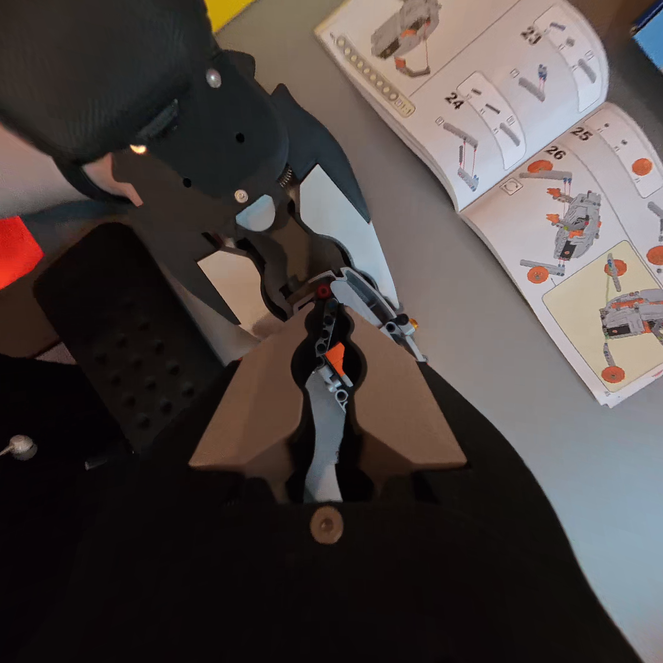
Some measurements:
Query: From the camera, how far is the spot at pixel 531,282 in meters? Roughly is fine.
Result: Somewhere near 0.21 m.
Query: Which is further off, the spot at pixel 483,58 or the spot at pixel 211,100?
Result: Farther: the spot at pixel 483,58
Query: What distance separates the spot at pixel 547,432 from the camera in meters? Roughly is fine.
Result: Maybe 0.21 m.
Query: Let me know the depth of the spot at pixel 258,268. Report lengths in meters. Roughly is fine.
Result: I'd say 0.15 m.
Query: what depth is the spot at pixel 0,534 at
Report lengths in meters. Roughly is fine.
Result: That's 0.18 m.
Query: distance the spot at pixel 547,432 and the spot at pixel 211,100
Report lengths in meters. Roughly is fine.
Result: approx 0.29 m
